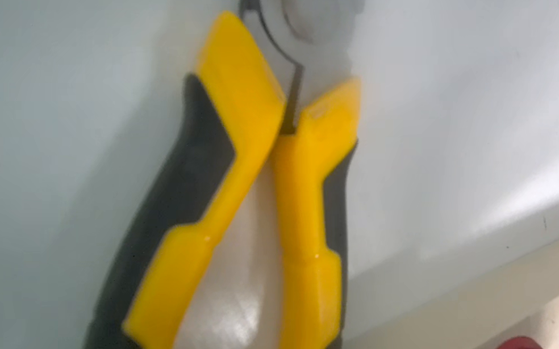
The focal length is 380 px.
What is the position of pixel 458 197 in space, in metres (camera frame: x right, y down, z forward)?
(0.059, 0.007, 0.116)

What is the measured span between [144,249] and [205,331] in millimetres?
25

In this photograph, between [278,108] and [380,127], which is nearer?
[278,108]

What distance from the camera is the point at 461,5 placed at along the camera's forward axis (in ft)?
0.365

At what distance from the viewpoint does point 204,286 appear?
9.1cm

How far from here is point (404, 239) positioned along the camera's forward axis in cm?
11.0

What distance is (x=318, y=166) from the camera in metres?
0.082

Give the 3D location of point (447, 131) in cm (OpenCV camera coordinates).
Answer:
(5.2, -1.3, 11.3)

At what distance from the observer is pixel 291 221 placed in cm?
8.5

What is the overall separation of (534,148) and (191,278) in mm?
125

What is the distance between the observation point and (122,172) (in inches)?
3.39

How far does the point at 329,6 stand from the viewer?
87 millimetres

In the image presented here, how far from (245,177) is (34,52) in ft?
0.128

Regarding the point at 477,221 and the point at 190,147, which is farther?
the point at 477,221

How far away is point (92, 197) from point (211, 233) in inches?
0.91

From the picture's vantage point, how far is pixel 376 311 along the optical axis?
0.109m

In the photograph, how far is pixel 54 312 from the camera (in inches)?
3.30

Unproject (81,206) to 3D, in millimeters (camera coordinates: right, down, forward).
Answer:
(-35, 6, 84)

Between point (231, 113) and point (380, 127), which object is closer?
point (231, 113)

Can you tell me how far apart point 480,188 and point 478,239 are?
0.017m

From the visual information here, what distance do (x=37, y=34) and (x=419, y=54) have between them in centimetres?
8.4
